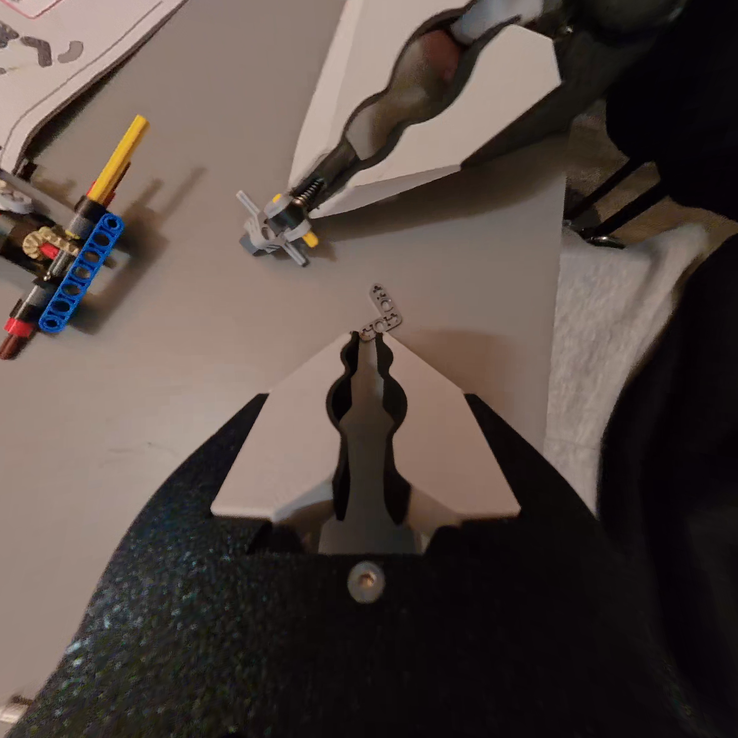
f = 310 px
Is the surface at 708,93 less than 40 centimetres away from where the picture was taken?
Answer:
Yep.
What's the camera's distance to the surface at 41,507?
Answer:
13.3 centimetres.
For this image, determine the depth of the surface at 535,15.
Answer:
11.0 centimetres.
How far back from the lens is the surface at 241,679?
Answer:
4.0 centimetres.
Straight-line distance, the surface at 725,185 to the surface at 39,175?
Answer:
41.2 centimetres.
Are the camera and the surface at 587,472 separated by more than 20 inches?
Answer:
Nope.
